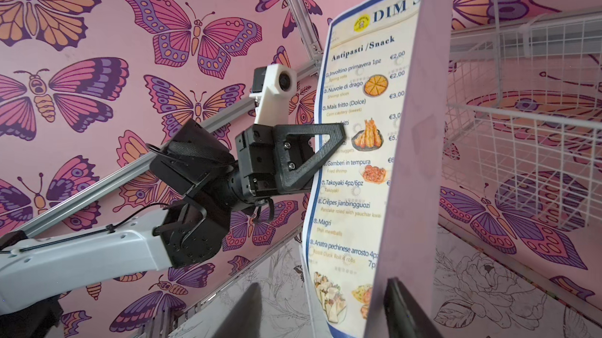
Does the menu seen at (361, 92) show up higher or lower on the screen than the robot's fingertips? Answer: Higher.
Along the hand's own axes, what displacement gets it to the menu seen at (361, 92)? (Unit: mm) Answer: Right by 31 mm, up by 36 mm, forward by 160 mm.
